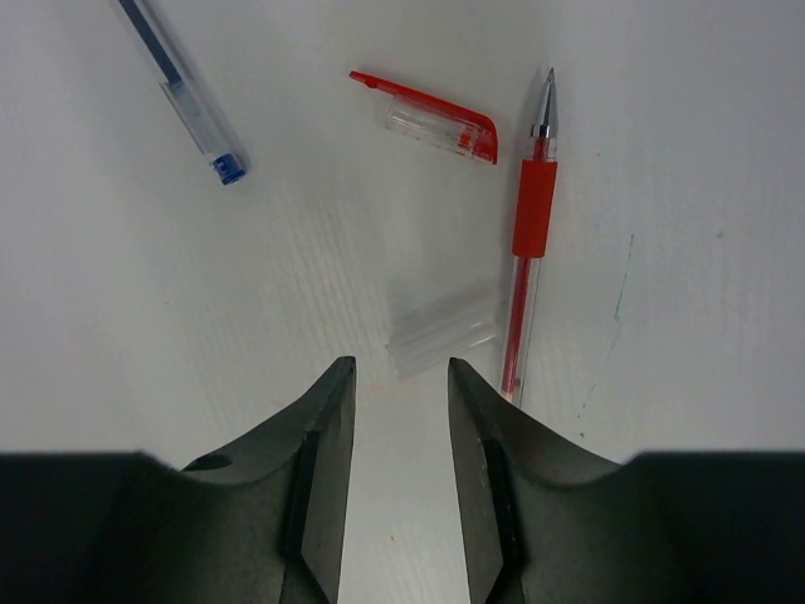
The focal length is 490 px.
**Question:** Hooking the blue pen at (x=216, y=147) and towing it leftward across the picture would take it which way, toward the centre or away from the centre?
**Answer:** away from the centre

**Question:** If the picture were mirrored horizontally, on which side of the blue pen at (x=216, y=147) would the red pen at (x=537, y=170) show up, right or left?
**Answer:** left

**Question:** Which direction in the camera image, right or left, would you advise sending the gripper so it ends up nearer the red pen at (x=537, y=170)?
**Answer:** right

